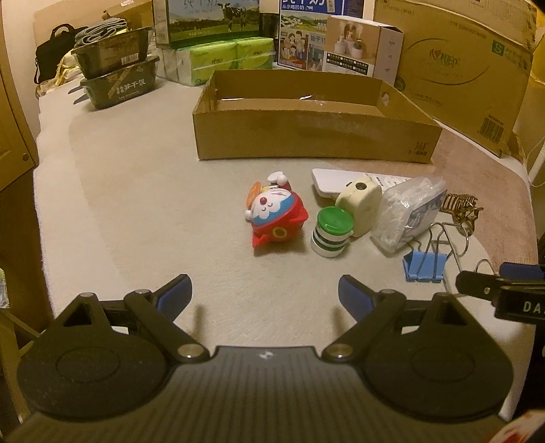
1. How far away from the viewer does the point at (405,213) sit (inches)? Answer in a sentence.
The point at (405,213) lies at roughly 6.9 in from the camera.
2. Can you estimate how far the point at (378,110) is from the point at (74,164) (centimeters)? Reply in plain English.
Straight-line distance, the point at (74,164) to the point at (378,110): 56.0 cm.
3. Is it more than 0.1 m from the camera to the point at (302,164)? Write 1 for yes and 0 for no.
1
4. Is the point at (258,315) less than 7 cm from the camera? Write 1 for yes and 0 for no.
0
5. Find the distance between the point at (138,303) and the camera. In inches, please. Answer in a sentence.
The distance from the camera to the point at (138,303) is 3.2 in.
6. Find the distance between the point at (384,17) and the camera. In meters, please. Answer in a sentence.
The distance from the camera to the point at (384,17) is 0.409 m.
